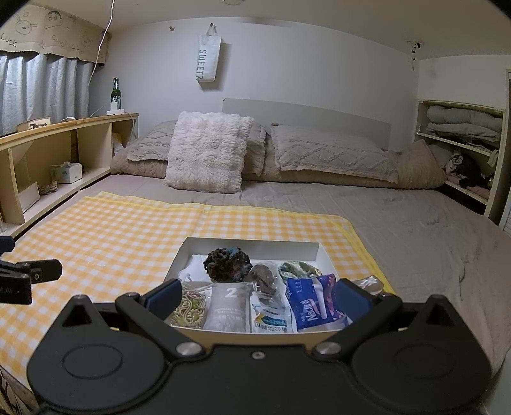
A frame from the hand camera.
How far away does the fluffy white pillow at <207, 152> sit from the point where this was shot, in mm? 957 millimeters
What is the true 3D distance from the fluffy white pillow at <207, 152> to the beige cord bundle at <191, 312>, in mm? 754 millimeters
